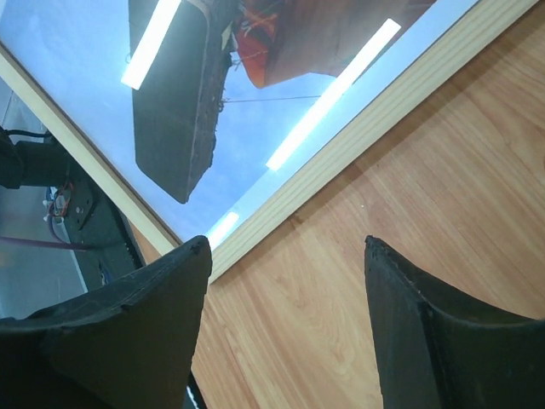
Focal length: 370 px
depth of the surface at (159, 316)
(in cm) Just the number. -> 10.1
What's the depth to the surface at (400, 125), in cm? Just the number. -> 23.8
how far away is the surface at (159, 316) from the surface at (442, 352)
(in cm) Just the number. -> 7.1
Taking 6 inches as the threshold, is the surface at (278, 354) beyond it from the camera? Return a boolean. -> true
